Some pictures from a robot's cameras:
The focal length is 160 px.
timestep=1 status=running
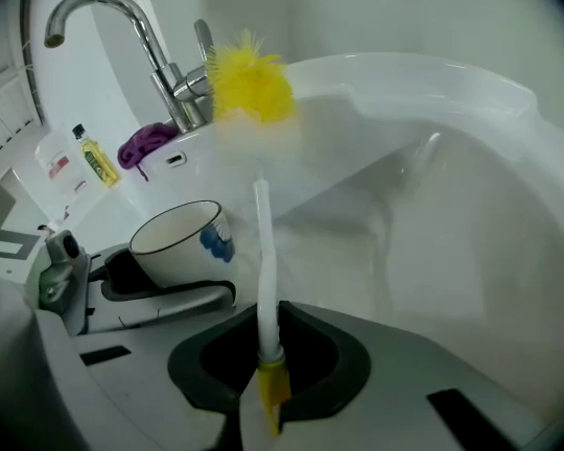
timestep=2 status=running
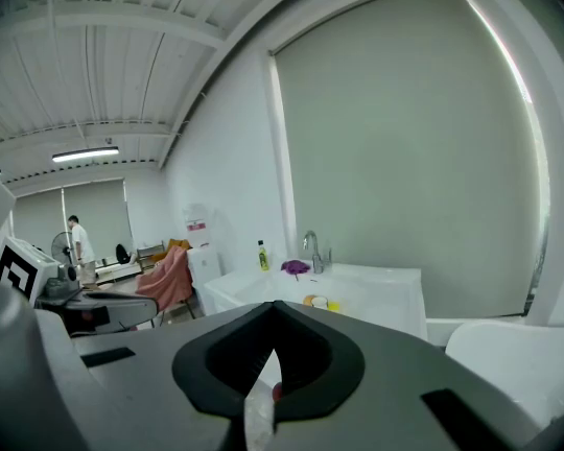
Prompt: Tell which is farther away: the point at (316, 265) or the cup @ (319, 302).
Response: point at (316, 265)

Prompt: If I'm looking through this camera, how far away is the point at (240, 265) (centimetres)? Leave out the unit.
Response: 145.9

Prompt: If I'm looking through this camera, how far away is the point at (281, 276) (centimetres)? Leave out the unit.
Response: 95.3

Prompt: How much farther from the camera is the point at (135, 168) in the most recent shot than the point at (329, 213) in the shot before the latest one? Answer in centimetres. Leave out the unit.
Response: 247.6

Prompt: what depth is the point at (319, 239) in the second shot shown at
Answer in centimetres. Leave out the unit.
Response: 106.4

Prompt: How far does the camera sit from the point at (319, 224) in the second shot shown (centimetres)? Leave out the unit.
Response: 104.5

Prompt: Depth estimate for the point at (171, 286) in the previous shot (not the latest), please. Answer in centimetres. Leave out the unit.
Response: 8.6

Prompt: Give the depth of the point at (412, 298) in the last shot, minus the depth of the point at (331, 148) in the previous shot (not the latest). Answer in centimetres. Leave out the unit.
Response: 35.4

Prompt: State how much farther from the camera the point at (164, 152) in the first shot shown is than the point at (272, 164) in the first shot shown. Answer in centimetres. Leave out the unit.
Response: 3.4

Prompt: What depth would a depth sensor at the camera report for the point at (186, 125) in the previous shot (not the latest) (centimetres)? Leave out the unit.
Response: 18.7

